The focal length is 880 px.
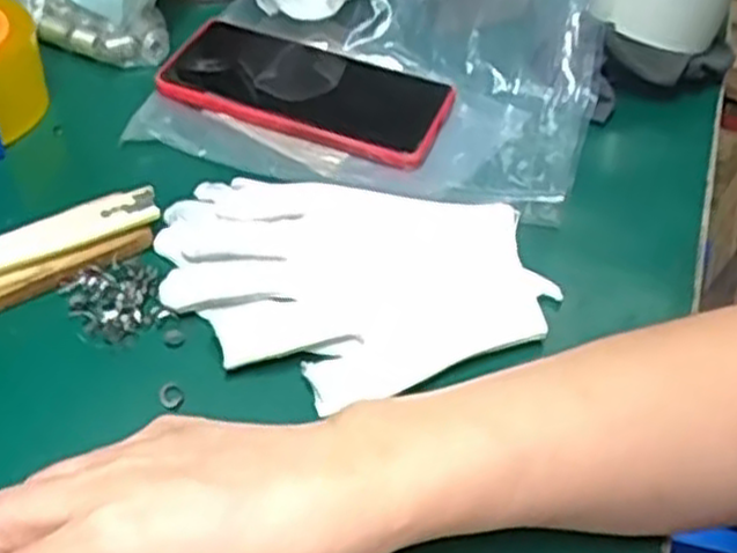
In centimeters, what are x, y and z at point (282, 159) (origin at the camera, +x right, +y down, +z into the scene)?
(-4.7, -6.5, 48.2)

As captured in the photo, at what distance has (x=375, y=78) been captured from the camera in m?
0.53

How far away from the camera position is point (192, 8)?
1.950 feet

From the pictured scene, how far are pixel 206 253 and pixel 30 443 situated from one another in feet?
0.39

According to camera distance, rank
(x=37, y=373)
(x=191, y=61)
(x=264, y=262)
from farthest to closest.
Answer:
1. (x=191, y=61)
2. (x=264, y=262)
3. (x=37, y=373)

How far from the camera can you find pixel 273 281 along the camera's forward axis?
41.0 centimetres

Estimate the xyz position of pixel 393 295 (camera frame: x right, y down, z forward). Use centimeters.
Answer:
(1.2, 0.9, 40.2)

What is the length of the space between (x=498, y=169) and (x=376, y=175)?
0.222 feet

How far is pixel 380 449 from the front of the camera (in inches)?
11.22

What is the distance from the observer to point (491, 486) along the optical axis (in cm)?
29.0

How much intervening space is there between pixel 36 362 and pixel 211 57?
0.32 m

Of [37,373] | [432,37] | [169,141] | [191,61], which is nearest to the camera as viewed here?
[37,373]

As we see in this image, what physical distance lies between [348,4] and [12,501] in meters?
0.38

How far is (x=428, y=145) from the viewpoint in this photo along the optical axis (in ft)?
1.60

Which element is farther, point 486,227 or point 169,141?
point 169,141

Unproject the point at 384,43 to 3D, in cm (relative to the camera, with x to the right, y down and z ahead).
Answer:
(1.0, -14.8, 55.5)

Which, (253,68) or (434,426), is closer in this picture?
(434,426)

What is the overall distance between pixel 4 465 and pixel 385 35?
34.6 centimetres

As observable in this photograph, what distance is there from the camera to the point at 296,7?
0.55m

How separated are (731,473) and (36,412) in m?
0.27

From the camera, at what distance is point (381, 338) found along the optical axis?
388 millimetres

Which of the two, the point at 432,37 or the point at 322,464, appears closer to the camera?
the point at 322,464

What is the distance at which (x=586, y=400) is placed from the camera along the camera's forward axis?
30.1 cm
